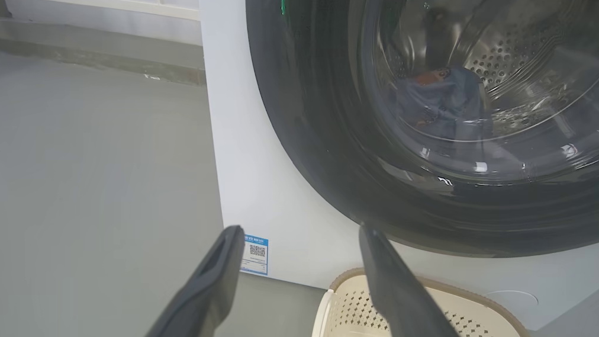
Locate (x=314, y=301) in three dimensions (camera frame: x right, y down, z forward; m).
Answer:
(0.026, 0.237, 0.506)

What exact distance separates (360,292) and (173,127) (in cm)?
71.5

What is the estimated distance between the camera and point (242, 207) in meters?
0.419

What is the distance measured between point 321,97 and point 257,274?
0.372 meters

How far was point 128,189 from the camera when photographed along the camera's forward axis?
2.236 feet

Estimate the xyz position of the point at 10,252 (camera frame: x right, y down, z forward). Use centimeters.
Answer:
(-54.6, 15.7, 53.3)

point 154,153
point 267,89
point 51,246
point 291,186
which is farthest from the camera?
point 154,153

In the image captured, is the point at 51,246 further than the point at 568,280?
Yes

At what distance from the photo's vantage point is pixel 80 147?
0.779 m

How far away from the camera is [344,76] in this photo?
27.2cm

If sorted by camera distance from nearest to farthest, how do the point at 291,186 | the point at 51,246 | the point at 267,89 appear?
the point at 267,89
the point at 291,186
the point at 51,246

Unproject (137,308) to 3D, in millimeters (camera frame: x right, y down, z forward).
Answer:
(-268, 232, 471)

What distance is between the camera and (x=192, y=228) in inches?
23.97

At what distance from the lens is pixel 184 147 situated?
81.1cm

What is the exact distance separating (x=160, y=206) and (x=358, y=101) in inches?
21.14

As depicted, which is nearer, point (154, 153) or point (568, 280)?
point (568, 280)

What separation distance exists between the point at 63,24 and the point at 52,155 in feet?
2.269

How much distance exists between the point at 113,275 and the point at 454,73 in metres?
0.640

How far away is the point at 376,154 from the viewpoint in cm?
30.7

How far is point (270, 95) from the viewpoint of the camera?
0.865 feet

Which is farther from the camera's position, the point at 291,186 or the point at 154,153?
the point at 154,153

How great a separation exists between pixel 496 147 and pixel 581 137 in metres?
0.081

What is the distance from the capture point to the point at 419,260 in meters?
0.406
